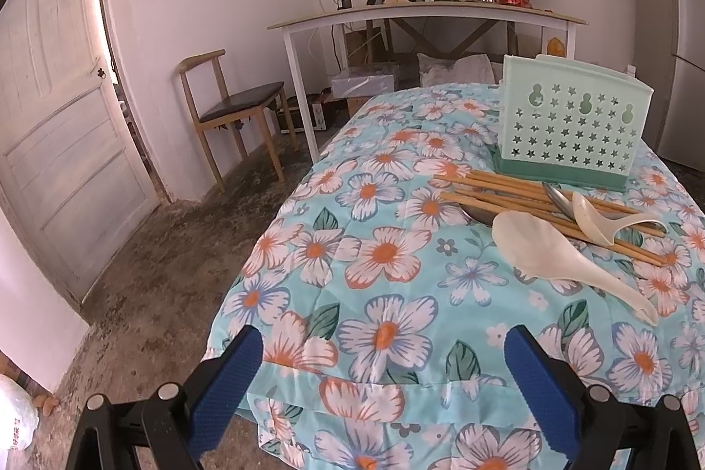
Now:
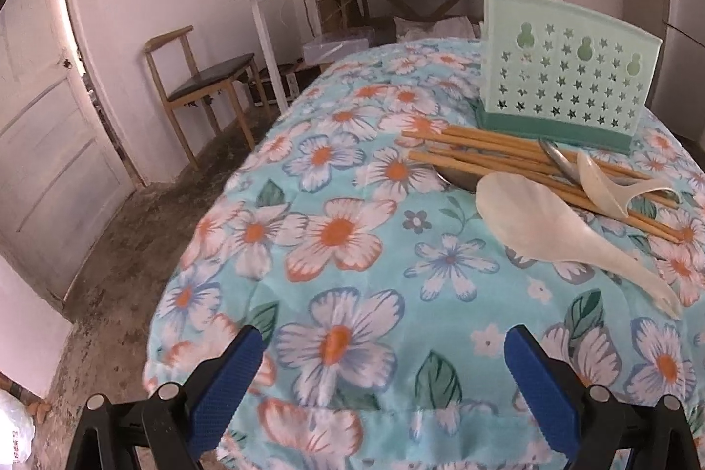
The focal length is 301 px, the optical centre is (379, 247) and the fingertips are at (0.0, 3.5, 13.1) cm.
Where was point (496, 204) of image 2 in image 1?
[508, 235]
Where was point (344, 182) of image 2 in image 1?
[388, 214]
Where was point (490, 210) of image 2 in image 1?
[503, 239]
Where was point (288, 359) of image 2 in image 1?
[348, 346]
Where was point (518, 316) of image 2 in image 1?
[521, 318]
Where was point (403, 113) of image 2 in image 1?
[434, 158]
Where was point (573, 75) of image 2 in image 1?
[575, 126]
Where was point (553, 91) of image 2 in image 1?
[558, 140]
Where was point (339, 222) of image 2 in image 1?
[386, 245]
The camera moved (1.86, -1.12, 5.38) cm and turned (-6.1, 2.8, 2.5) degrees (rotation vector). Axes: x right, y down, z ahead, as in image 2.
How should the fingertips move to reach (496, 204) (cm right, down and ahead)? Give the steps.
Match in image 1: (508, 235)
Lens distortion: small
With the camera's turn undone = (508, 235) rotated by (6.1, -2.8, -2.5) degrees = (491, 198)
Parallax in y = 198 - 204 = -6 px, too small to triangulate
Depth by eye ≈ 17.6 cm
Right of the camera ≈ 7.3 cm
Down from the camera ≈ -2.7 cm
From the fingertips = (right, down, depth) - fingertips = (7.3, -2.7, 17.6) - (0.0, 3.5, 13.1) = (7.3, -6.2, 4.5) cm
Between the fingers? no
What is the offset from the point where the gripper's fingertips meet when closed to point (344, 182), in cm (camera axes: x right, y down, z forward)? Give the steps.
Match in image 1: (388, 214)
Lens distortion: small
With the camera's turn undone = (388, 214) rotated by (6.1, -2.8, -2.5) degrees = (371, 181)
Parallax in x = 371 - 344 = 27 px
Pixels from centre = 371 - 379 = -8 px
Depth = (focal length · move right - pixels from centre · move ahead) / parallax = (301 · 1.86 - (-8) · 5.38) / 27 = (559.86 - (-43.04)) / 27 = 602.9 / 27 = 22.3 cm
Right of the camera = (x - centre x) · depth / focal length = (344 - 379) · 22.3 / 301 = -2.6 cm
Down from the camera = (y - centre y) · depth / focal length = (182 - 247) · 22.3 / 301 = -4.8 cm
From the fingertips = (right, down, depth) - fingertips = (-2.6, -4.8, 22.3) - (0.0, 3.5, 13.1) = (-2.6, -8.3, 9.2) cm
Between the fingers? no
